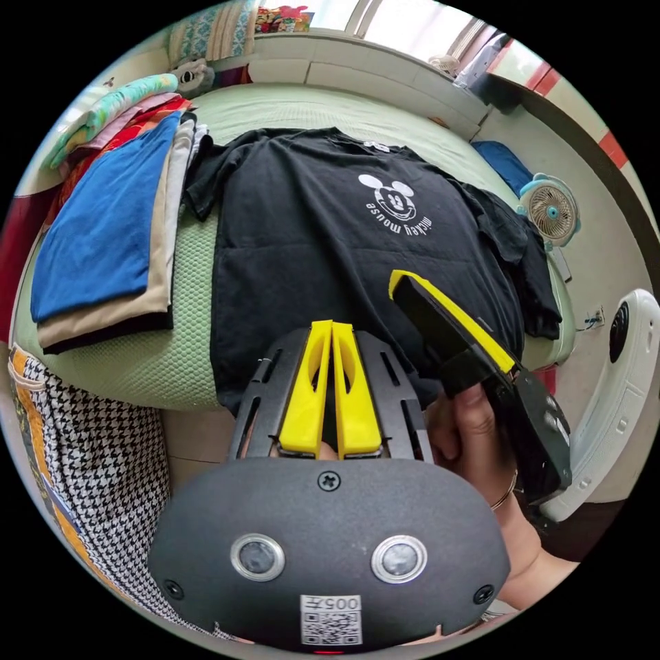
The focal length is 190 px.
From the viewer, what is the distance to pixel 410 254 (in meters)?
0.256

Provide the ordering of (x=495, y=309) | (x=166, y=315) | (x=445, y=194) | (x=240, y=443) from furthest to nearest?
(x=445, y=194)
(x=495, y=309)
(x=166, y=315)
(x=240, y=443)

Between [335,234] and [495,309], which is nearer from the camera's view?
[335,234]

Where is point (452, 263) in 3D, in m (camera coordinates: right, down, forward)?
(0.200, -0.117, 0.272)

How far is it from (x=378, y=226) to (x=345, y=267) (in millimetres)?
105

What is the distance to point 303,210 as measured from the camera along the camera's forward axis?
23.0 cm

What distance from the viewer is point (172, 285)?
0.555 feet

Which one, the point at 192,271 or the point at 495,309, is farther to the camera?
the point at 495,309

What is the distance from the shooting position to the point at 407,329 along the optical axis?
0.224 m

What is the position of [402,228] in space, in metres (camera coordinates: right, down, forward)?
(0.111, -0.169, 0.269)

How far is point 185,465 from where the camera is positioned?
18.29 inches

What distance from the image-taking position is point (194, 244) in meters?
0.193

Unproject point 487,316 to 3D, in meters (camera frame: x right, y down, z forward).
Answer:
(0.259, -0.030, 0.260)

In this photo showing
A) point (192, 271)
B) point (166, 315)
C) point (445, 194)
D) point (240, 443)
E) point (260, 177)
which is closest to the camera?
point (240, 443)

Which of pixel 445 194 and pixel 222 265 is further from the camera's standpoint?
pixel 445 194

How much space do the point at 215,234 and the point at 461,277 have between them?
14.61 inches

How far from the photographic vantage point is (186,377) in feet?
0.589

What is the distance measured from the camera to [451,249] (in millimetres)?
280

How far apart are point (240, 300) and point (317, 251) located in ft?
0.354

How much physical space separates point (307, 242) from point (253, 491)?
241 mm

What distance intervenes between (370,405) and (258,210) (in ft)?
0.880

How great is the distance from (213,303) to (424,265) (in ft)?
0.942

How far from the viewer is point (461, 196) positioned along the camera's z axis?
1.109ft
